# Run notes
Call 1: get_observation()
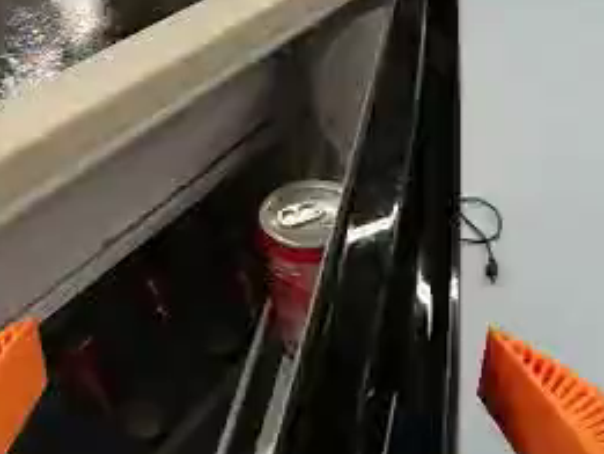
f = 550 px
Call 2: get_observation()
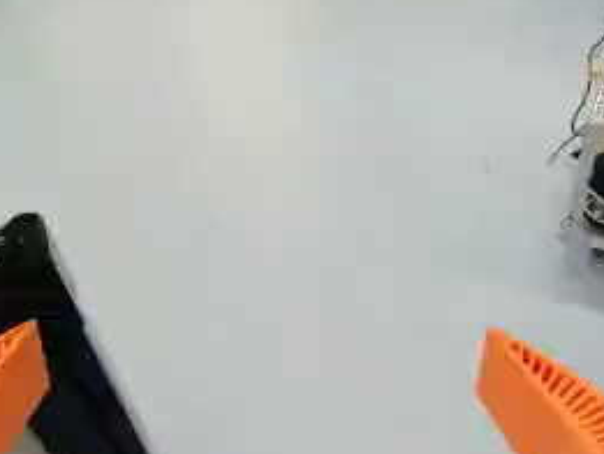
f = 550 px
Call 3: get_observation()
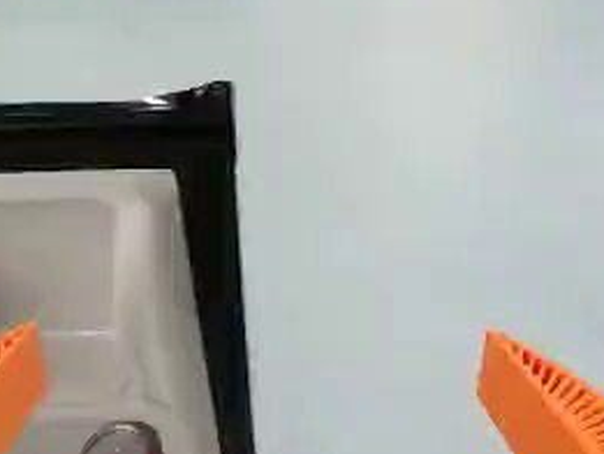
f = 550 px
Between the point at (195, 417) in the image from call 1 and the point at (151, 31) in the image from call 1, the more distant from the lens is the point at (195, 417) in the image from call 1.
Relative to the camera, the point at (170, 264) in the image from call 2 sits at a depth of 135.2 centimetres.
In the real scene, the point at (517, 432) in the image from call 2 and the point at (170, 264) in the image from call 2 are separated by 125.0 centimetres, point to point.
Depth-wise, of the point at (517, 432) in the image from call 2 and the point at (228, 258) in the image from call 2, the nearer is the point at (517, 432) in the image from call 2.
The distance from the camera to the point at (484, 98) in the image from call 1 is 181.0 centimetres.
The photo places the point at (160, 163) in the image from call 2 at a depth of 170.1 centimetres.
